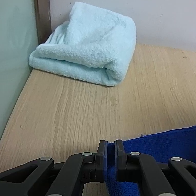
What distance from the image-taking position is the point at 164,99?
0.873 ft

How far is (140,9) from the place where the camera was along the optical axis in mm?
348

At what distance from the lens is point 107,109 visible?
250 mm

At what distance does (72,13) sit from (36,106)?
17.3 cm

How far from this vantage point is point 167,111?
250 millimetres

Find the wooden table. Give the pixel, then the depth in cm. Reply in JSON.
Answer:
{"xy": [158, 88], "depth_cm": 28.2}

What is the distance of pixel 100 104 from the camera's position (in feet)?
0.839

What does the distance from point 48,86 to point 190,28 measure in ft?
1.042

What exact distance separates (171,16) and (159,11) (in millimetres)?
31

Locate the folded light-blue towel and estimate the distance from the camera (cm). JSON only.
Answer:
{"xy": [89, 55], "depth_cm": 26.1}

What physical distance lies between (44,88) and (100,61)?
0.090 metres

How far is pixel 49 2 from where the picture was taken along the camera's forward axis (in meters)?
0.343

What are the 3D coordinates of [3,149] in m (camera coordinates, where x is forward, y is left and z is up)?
(0.199, 0.111, -0.059)

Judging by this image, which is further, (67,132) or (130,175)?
(67,132)

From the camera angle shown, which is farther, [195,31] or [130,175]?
[195,31]

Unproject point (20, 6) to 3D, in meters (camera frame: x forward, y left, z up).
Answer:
(0.237, 0.113, 0.130)

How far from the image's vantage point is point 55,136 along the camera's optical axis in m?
0.217

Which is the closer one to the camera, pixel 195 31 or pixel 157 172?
pixel 157 172

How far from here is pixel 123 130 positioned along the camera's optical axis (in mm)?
226
